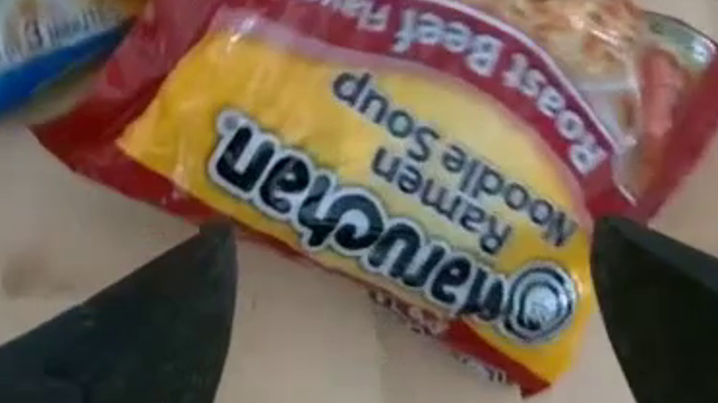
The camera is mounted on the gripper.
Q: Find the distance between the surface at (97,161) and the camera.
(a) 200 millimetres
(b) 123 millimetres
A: b
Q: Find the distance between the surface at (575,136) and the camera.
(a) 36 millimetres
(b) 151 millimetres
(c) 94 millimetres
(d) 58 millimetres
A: b
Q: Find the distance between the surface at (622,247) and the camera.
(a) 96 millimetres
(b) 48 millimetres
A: a
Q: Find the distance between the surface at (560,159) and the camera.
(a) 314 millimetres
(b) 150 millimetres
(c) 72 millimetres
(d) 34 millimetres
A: b
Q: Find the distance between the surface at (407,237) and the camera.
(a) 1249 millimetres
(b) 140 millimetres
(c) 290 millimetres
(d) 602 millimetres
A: b
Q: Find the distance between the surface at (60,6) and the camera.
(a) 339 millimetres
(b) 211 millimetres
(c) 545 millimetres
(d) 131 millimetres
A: d
